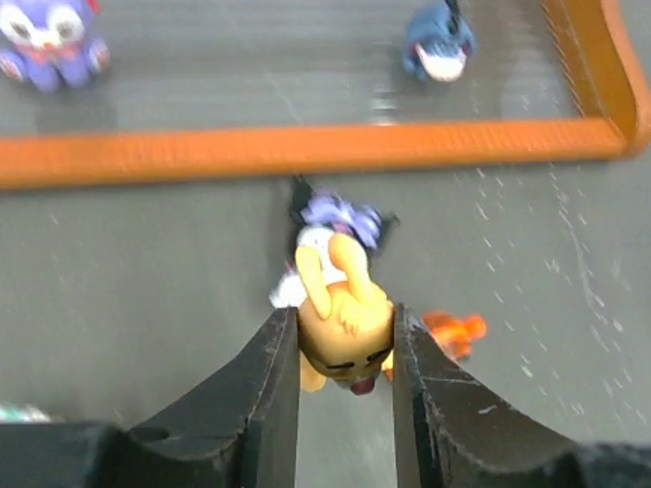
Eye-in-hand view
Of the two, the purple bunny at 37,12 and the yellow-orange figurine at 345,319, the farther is the purple bunny.
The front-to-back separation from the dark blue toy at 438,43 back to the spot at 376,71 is 5 centimetres.
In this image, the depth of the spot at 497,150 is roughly 28 centimetres.
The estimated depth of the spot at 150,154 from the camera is 25 centimetres.
